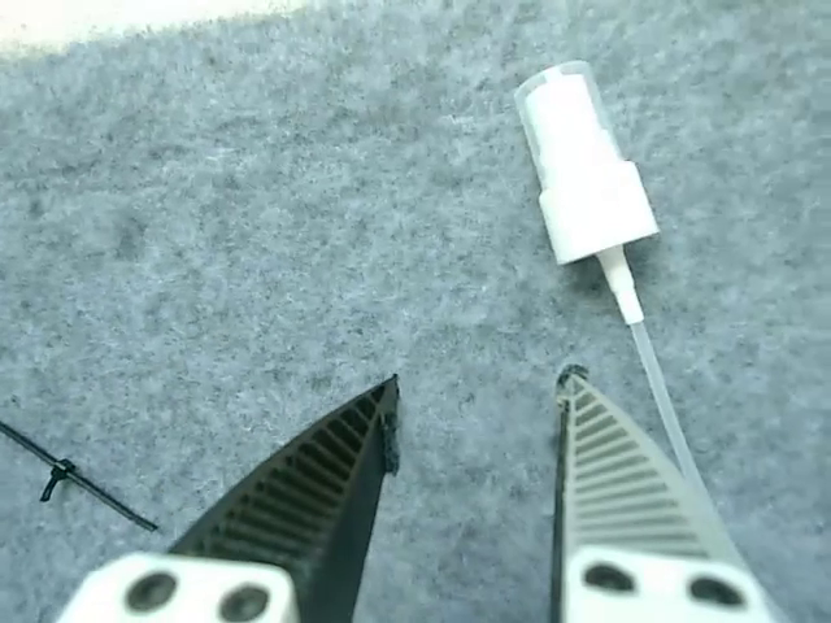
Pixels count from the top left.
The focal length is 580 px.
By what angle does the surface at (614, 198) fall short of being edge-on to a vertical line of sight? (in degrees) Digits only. 73
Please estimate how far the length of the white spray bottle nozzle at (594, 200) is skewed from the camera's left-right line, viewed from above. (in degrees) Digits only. 72
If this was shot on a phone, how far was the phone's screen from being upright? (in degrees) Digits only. 78
